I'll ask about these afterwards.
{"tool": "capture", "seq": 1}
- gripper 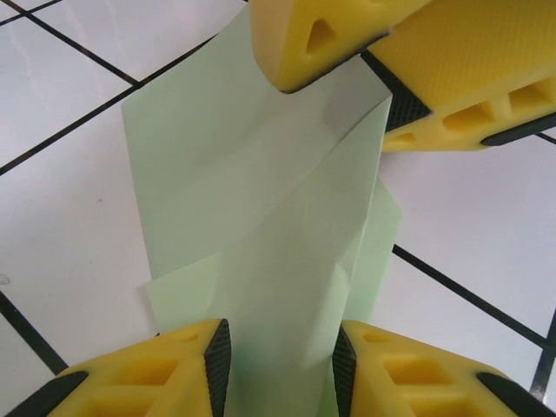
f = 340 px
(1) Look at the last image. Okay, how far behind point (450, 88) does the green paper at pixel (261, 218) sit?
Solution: 0.060 meters.
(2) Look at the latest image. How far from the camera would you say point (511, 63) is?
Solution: 0.062 meters.
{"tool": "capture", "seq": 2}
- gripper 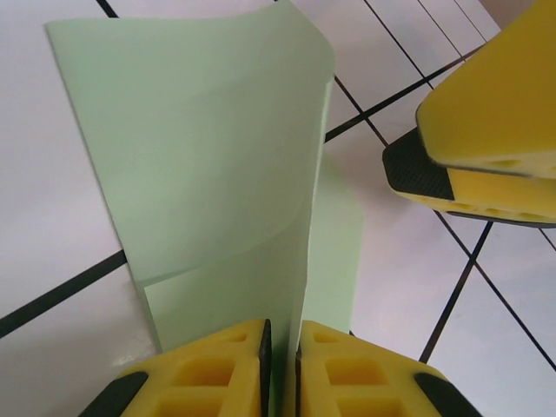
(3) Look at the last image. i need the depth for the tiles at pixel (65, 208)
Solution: 0.096 meters.
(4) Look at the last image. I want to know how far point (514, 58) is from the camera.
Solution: 0.063 meters.
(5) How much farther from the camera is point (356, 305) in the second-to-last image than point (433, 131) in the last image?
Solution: 0.039 meters.
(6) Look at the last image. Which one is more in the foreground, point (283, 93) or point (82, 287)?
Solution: Point (82, 287).
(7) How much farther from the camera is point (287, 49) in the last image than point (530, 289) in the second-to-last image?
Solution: 0.057 meters.
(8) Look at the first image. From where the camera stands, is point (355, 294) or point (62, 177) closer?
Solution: Point (355, 294).
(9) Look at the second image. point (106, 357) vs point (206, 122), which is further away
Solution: Point (206, 122).
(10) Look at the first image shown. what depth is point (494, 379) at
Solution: 0.062 meters.
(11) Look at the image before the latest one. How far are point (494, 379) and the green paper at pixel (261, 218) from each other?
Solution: 0.086 meters.
